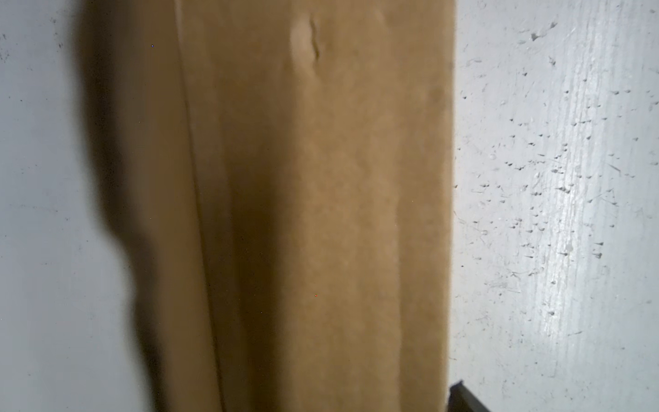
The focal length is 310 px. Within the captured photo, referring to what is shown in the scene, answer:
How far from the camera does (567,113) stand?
0.614ft

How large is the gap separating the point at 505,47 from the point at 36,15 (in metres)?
0.364

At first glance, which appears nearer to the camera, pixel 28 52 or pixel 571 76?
pixel 571 76

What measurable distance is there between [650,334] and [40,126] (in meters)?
0.486

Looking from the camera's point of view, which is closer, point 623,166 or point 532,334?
point 623,166

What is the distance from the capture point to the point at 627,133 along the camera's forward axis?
18.2 cm

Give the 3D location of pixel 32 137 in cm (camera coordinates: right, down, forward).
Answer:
(-27.4, -5.9, 28.0)

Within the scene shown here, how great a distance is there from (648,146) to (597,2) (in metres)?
0.080

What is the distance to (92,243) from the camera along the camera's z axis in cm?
28.0

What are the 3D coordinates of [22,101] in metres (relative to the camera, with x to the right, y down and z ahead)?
(-0.279, -0.089, 0.277)

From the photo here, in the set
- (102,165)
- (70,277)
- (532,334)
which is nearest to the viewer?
(532,334)

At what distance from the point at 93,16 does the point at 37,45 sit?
65 mm

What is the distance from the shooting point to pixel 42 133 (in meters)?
0.277

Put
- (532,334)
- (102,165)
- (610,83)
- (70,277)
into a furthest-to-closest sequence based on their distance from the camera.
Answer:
(70,277) → (102,165) → (532,334) → (610,83)

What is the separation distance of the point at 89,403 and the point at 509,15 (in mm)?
481

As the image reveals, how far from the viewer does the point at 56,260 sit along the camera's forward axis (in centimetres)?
29.4

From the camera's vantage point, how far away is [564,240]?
0.641 ft

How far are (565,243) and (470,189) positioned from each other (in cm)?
6.3

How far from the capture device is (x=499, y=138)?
19.6 centimetres

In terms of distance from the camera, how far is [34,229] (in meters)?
0.295

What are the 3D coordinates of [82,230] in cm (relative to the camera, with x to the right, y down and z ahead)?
(-23.0, 2.2, 28.1)

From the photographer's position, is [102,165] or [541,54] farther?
[102,165]

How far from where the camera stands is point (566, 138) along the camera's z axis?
189mm
